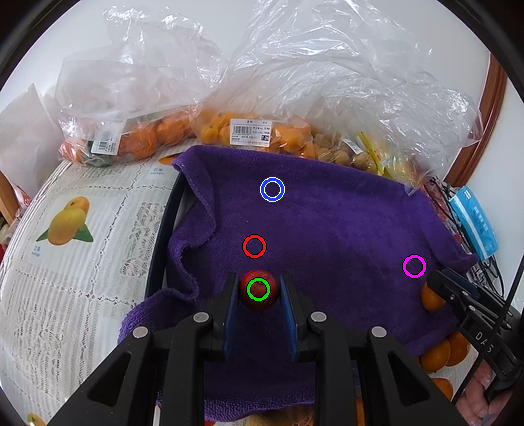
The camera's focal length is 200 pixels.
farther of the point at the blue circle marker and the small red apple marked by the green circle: The point at the blue circle marker
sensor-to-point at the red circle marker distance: 15.9cm
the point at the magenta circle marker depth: 17.7cm
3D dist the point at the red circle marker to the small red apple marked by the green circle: 5.5cm
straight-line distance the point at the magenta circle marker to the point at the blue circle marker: 18.7cm
